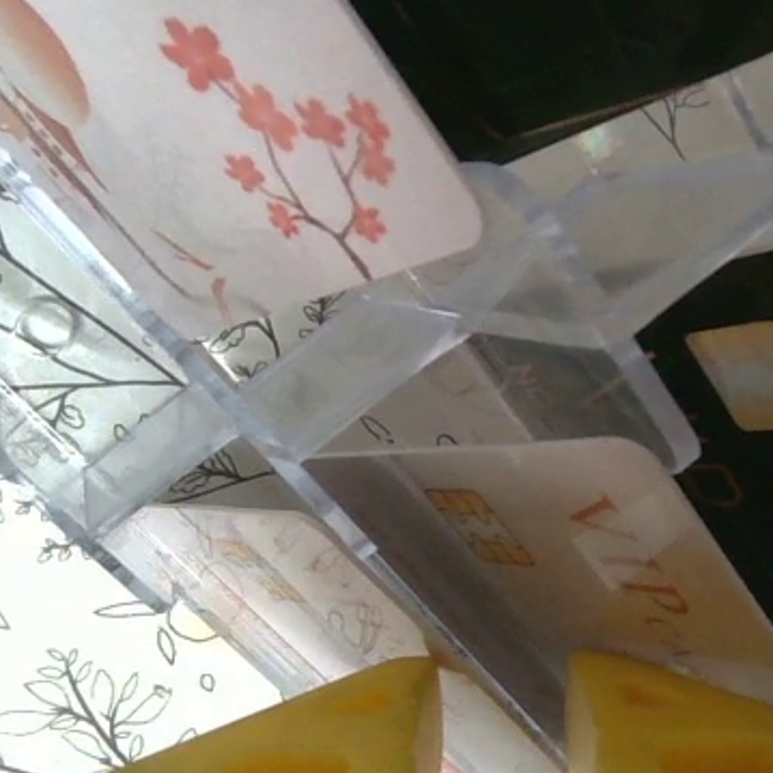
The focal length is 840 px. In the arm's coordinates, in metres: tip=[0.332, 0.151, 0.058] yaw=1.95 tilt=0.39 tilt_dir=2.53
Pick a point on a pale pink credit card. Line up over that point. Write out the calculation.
Pale pink credit card: pixel (629, 556)
Spot straight below the gripper: (504, 690)
Error right in the picture ≈ 0.004 m
Error up in the picture ≈ 0.024 m
Picture right, in the arm's axes = (cos(yaw), sin(yaw)) = (cos(1.95), sin(1.95)) = (-0.370, 0.929)
Picture up, in the arm's axes = (-sin(yaw), cos(yaw)) = (-0.929, -0.370)
Move = error right * picture right + error up * picture up = 0.004 * (-0.370, 0.929) + 0.024 * (-0.929, -0.370) = (-0.024, -0.005) m
New position = tip + move = (0.332, 0.151) + (-0.024, -0.005) = (0.308, 0.146) m
Length of the move = sqrt((-0.024)^2 + (-0.005)^2) = 0.025 m
Lined up already (within 0.02 m)? 0.025 >= 0.02, so no
